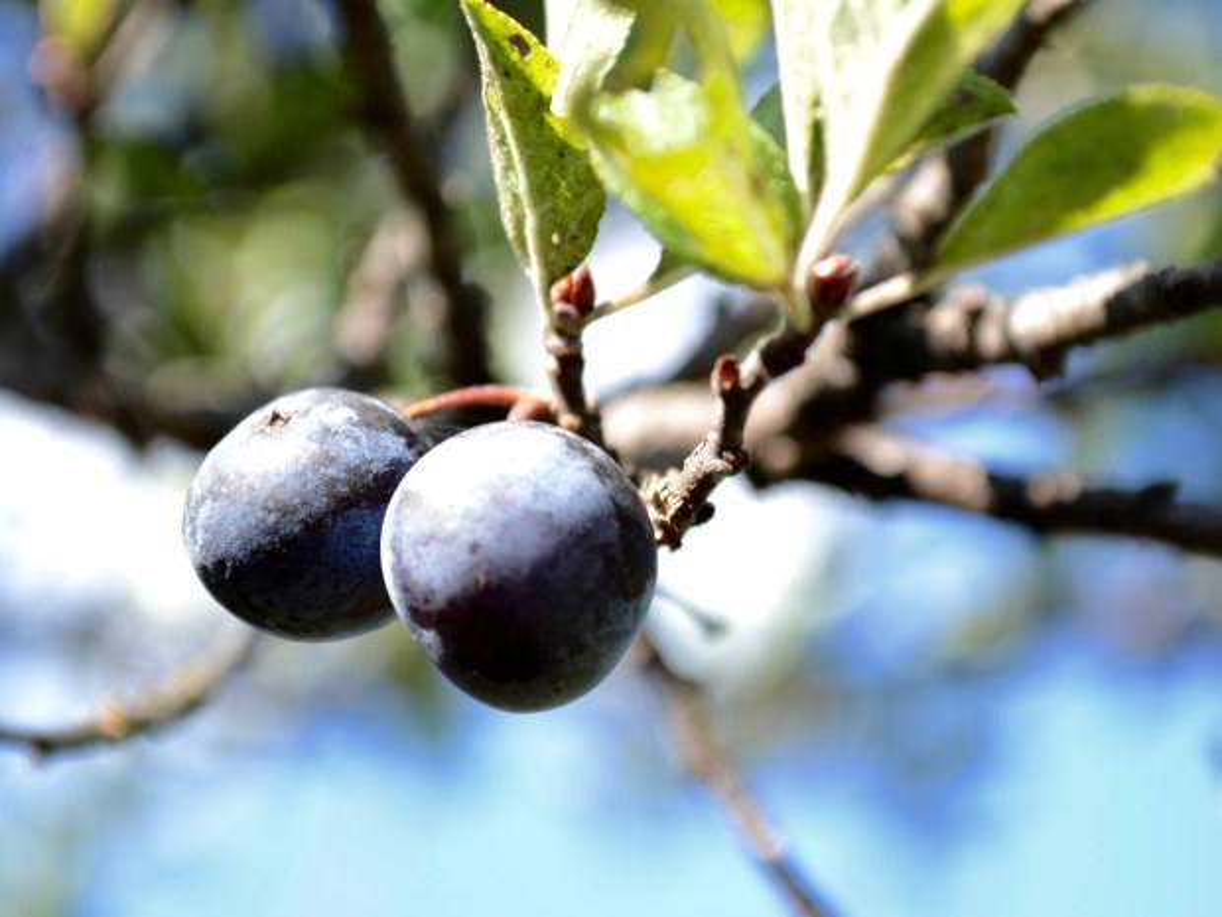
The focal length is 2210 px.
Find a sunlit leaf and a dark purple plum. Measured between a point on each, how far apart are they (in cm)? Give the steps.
Sunlit leaf: at (696, 176), depth ≈ 13.6 cm
Dark purple plum: at (519, 563), depth ≈ 14.4 cm
Offset across the image ≈ 2.7 cm
Depth offset = 14.4 − 13.6 = 0.8 cm
Distance = √(offset across the image² + depth offset²) = √(2.7² + 0.8²) = 2.8 cm
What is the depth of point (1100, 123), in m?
0.141
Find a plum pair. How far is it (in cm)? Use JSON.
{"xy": [428, 543], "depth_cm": 14.5}
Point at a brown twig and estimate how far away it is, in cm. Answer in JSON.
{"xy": [736, 409], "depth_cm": 14.8}
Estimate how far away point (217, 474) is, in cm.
16.0
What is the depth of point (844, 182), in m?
0.141
